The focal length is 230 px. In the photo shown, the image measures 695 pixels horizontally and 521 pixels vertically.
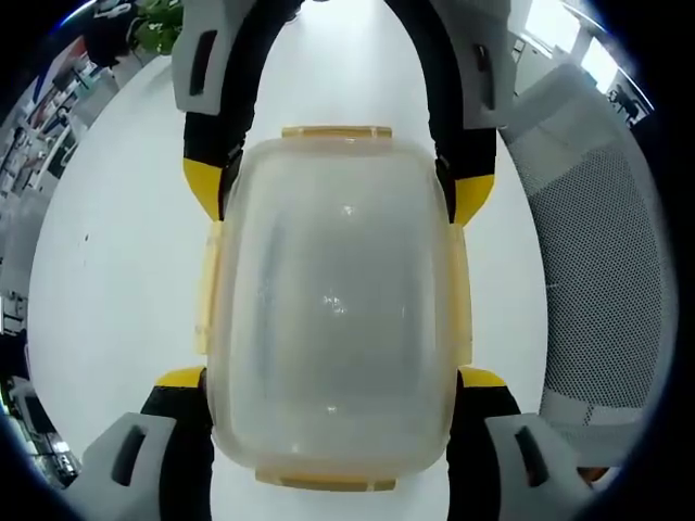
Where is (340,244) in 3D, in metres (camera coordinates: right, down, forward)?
(0.001, -0.011, 0.147)

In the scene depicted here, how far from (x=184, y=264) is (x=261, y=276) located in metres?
0.10

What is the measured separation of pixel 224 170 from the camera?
99mm

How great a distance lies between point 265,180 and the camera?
15.8 centimetres

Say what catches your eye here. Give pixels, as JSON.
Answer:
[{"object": "clear plastic food container", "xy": [331, 293]}, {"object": "grey mesh chair", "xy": [597, 272]}, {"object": "white table", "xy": [119, 272]}]

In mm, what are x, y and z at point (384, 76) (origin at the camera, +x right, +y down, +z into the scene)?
(65, -265, 243)

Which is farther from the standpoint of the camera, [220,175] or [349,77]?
[349,77]

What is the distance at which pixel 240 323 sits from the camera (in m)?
0.13

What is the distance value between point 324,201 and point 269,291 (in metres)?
0.07

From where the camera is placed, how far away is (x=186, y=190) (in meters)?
0.20

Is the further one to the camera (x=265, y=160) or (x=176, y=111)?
(x=176, y=111)

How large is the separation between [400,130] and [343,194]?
121 millimetres

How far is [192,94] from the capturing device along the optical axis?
6.1 cm

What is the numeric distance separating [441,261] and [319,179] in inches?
3.97

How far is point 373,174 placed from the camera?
0.518 ft

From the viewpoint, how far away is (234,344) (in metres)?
0.13

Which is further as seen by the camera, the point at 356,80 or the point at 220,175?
the point at 356,80

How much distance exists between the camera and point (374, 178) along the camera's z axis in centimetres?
15.7
